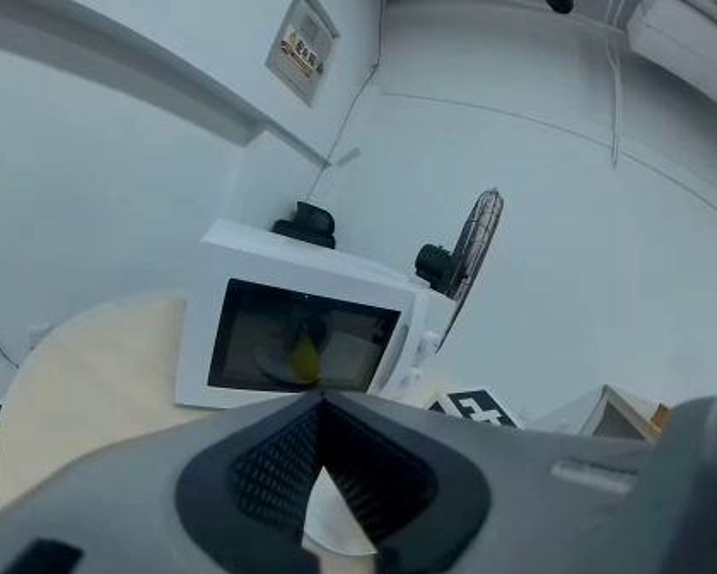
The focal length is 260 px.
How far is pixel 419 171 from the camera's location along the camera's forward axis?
1.57 metres

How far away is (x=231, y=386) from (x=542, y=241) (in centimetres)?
170.4

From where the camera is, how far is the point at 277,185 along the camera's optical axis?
1352 millimetres

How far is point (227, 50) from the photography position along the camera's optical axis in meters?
0.68

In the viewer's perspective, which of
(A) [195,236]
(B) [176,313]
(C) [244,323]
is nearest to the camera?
(C) [244,323]

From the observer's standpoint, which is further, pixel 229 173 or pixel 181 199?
pixel 229 173

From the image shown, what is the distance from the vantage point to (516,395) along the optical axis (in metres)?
1.51

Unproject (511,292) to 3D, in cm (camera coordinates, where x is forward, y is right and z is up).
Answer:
(147.3, 91.1, -4.3)

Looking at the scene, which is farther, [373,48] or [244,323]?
[373,48]

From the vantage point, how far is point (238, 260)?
0.27 meters

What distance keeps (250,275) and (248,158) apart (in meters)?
1.16

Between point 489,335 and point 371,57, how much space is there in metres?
2.11

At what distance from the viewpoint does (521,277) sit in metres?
1.45

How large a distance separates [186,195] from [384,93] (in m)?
1.53

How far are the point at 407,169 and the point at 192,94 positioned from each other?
129.7cm

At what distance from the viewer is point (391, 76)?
156.2 centimetres

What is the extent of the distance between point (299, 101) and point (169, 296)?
3.943 feet

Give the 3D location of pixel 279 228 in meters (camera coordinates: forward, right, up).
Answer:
(1.404, -0.451, 0.340)

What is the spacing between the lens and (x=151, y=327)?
43.2 centimetres

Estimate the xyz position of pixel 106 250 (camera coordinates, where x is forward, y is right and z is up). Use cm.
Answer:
(69.2, -94.5, 12.9)

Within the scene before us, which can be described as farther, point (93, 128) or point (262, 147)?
point (262, 147)

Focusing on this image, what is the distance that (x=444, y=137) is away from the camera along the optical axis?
150.1 centimetres

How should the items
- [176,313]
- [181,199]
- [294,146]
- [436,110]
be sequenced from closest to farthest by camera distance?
[176,313] → [181,199] → [294,146] → [436,110]
